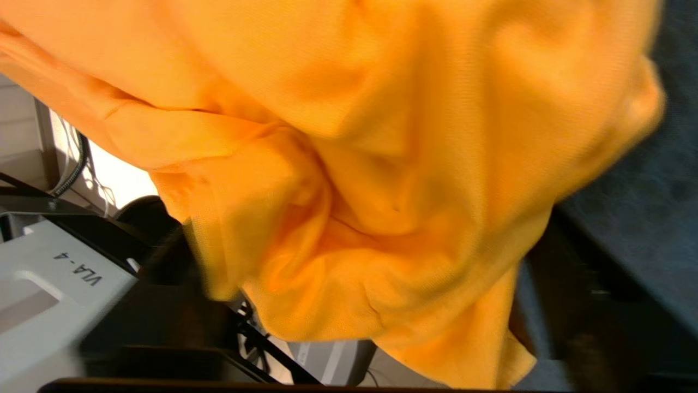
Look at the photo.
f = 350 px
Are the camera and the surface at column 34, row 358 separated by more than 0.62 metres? no
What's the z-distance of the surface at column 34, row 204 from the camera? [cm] 42.1
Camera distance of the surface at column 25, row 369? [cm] 27.7
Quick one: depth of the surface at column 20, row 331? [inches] 11.7
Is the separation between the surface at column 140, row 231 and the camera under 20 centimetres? no
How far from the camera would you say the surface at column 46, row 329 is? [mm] 304
